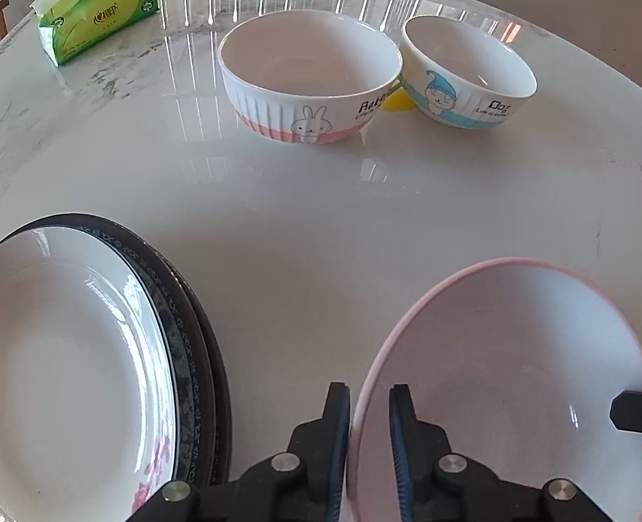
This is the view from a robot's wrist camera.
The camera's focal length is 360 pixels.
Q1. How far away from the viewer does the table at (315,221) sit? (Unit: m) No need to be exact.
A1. 0.21 m

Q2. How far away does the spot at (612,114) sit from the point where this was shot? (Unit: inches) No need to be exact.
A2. 14 in

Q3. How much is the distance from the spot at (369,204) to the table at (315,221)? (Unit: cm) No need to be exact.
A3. 4 cm

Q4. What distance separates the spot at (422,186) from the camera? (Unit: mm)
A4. 235 mm

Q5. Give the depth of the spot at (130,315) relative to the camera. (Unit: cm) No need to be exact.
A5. 14 cm

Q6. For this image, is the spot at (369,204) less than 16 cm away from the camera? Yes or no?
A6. No

